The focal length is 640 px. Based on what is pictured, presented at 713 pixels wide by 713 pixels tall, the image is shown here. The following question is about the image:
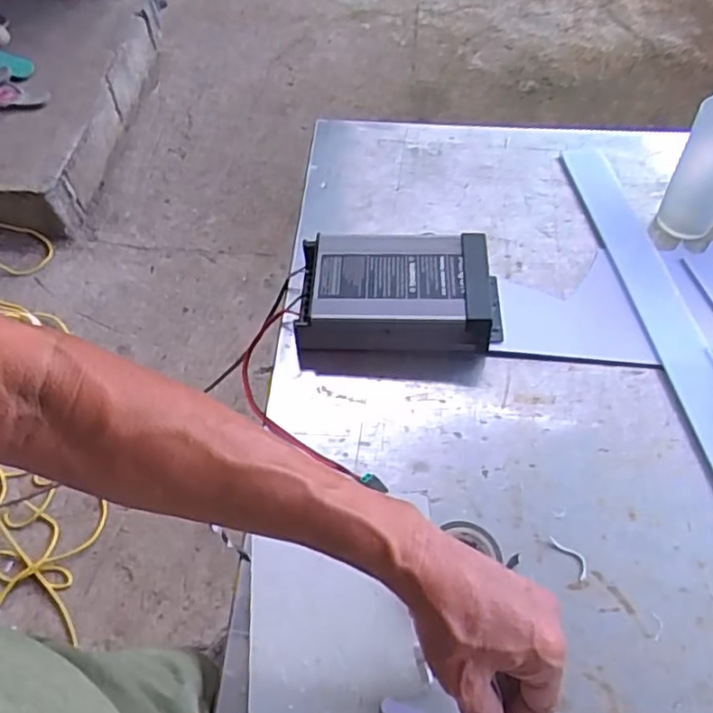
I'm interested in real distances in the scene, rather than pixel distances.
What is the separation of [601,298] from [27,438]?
0.531 metres

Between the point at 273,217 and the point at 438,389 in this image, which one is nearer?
the point at 438,389

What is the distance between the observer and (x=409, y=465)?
532 millimetres

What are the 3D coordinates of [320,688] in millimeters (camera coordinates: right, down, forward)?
(-24, 222, 432)

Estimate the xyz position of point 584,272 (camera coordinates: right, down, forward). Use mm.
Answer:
(235, -87, 665)

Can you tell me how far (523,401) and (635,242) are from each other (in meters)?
0.256

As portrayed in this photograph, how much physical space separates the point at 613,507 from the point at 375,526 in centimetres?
25.6

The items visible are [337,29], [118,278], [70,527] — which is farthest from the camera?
[337,29]

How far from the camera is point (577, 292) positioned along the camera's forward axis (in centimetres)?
64.3

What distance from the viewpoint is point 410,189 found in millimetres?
736

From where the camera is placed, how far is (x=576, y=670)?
0.444 meters

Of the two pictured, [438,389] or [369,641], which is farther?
[438,389]

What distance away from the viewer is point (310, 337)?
1.930 ft

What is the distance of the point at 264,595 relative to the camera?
47.0 cm

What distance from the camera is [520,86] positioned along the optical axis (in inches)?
88.35

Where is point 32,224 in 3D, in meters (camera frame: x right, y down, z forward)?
(-0.845, -0.345, 1.684)

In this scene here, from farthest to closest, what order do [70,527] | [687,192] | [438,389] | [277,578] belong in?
[70,527]
[687,192]
[438,389]
[277,578]

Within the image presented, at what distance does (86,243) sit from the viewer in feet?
5.586

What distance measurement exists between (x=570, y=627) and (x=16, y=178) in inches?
64.77

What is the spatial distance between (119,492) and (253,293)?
1.314 m

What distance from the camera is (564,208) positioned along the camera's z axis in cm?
71.8

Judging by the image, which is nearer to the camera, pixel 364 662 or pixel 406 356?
pixel 364 662

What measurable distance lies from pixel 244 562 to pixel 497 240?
416mm
